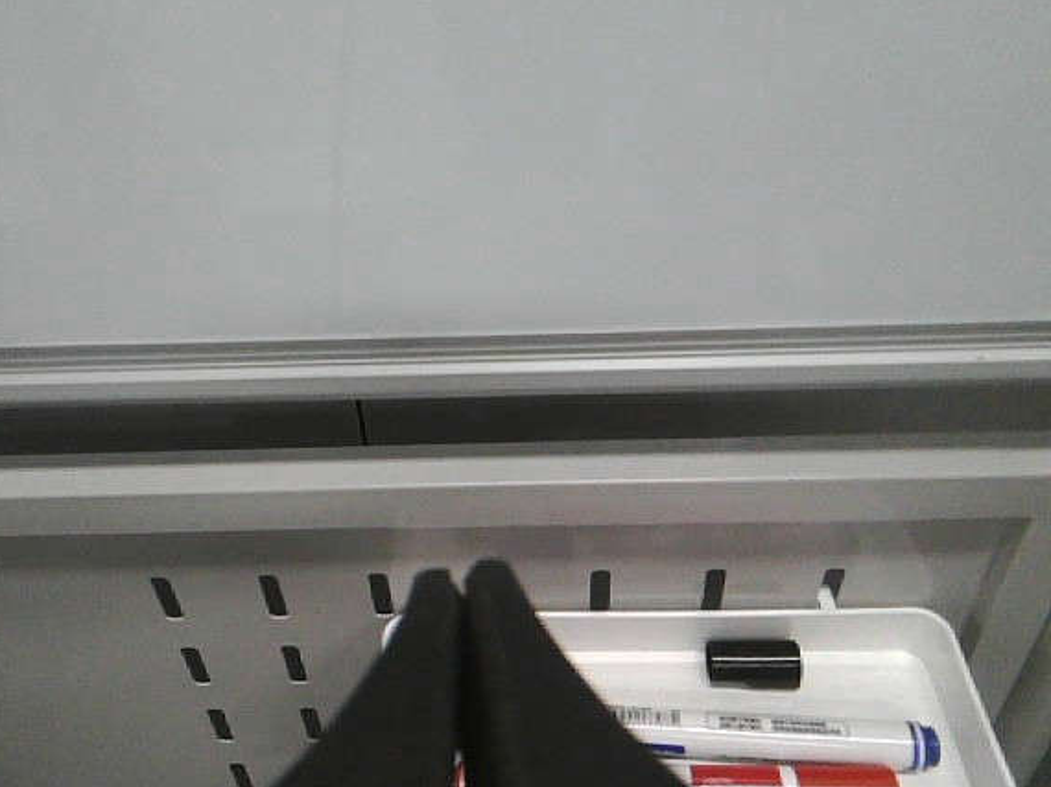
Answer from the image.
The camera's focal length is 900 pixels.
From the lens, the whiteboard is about 8.9 in away.
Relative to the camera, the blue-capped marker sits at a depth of 11.9 in.
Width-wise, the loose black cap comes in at 0.7 in.
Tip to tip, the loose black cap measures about 1.3 in.
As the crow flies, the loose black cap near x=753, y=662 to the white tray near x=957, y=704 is 2.6 in.
